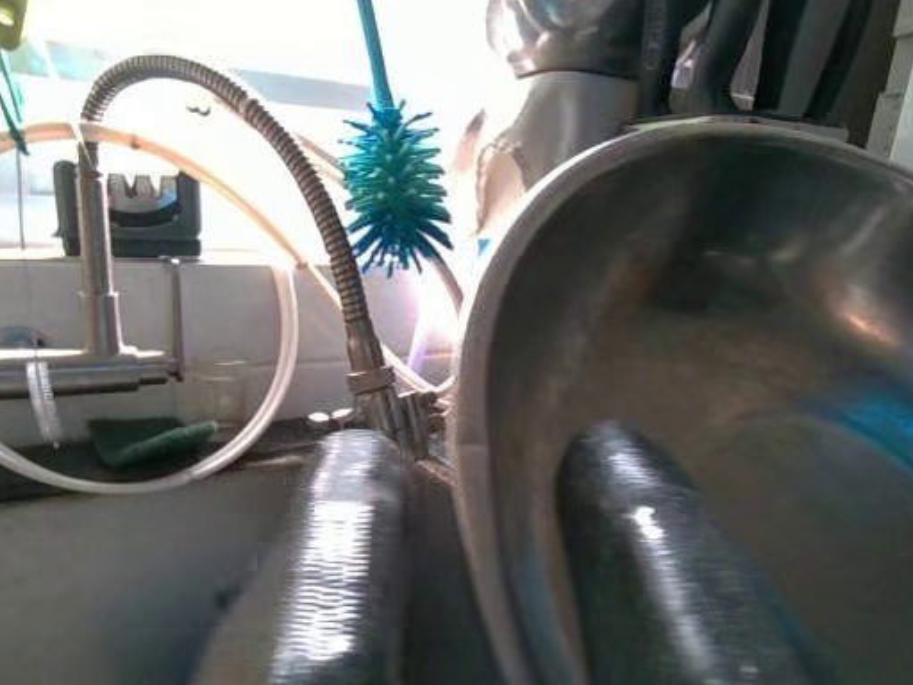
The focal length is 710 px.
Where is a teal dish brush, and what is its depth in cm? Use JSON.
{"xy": [390, 169], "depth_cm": 36.8}
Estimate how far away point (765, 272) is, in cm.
17.1
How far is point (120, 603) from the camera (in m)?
0.462
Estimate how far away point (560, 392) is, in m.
0.140
